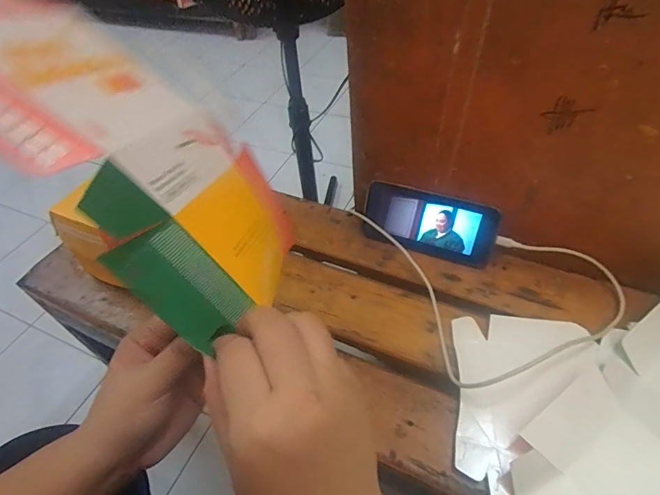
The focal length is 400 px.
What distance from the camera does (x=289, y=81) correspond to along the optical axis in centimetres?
76.6

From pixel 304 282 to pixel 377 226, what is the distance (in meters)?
0.126

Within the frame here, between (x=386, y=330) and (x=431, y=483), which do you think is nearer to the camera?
(x=431, y=483)

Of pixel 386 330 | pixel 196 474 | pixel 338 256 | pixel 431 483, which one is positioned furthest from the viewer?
pixel 196 474

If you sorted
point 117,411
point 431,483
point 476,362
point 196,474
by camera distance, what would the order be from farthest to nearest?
point 196,474, point 476,362, point 431,483, point 117,411

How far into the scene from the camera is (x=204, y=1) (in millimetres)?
2252

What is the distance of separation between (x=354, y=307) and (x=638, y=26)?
36.4cm

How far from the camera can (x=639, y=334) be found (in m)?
0.408

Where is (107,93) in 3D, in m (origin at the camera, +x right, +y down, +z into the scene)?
(-0.134, -0.092, 0.239)

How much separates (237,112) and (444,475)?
5.200ft

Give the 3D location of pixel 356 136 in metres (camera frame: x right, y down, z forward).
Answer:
(0.034, -0.141, 0.507)

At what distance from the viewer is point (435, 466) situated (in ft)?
1.178

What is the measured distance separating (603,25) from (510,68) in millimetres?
73

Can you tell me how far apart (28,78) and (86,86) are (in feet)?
0.093

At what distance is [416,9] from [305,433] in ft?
1.210

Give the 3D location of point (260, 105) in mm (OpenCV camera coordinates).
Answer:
(-291, -595, 1669)

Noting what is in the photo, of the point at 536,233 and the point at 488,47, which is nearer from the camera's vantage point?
the point at 488,47

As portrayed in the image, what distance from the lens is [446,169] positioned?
46.8 centimetres

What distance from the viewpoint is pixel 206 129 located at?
0.945 ft

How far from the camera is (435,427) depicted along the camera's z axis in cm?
38.1

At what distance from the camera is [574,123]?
1.248ft

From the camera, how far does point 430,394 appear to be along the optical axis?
40.7 cm

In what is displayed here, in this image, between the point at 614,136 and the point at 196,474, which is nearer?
the point at 614,136
